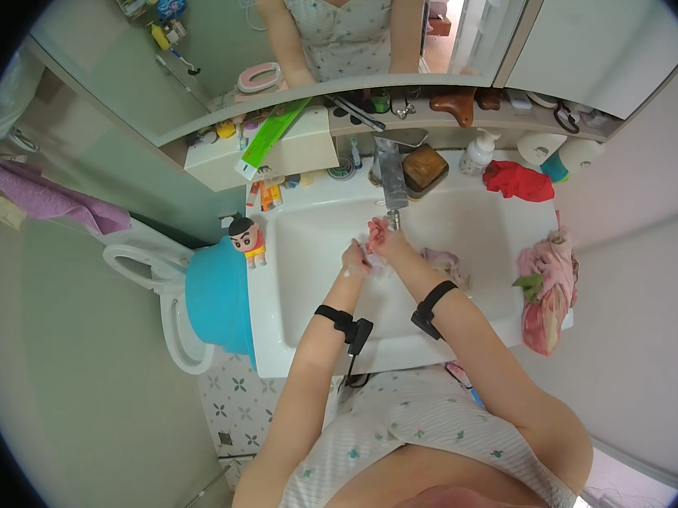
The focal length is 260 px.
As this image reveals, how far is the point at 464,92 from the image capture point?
267mm

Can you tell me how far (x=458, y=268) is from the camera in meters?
0.622

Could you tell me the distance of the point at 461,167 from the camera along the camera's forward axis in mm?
547

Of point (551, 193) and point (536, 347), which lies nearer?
point (536, 347)

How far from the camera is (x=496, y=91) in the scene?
273 millimetres

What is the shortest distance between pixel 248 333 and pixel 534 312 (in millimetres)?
656

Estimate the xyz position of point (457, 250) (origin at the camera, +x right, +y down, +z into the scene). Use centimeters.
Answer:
(30.1, -0.9, 61.8)

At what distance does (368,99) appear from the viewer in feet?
0.958

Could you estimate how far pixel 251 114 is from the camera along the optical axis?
327 millimetres

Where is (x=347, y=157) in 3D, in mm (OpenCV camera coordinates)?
(16, -221, 573)

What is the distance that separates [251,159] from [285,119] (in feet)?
0.227

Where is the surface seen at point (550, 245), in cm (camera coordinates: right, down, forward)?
(48.3, -2.0, 45.7)

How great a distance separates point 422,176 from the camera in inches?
19.79

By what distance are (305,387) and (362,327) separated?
17.1cm

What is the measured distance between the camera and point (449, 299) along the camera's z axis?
386 mm

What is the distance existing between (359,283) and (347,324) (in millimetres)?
92

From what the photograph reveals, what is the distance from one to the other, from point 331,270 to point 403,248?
19.4 centimetres

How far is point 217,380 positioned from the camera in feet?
4.393

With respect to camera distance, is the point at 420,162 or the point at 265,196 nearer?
the point at 420,162

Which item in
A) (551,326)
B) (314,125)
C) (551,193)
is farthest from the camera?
(551,193)

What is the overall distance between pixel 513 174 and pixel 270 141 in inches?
20.59

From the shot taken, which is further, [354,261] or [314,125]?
[354,261]

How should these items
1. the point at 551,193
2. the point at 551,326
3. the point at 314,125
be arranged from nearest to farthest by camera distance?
the point at 314,125 → the point at 551,326 → the point at 551,193
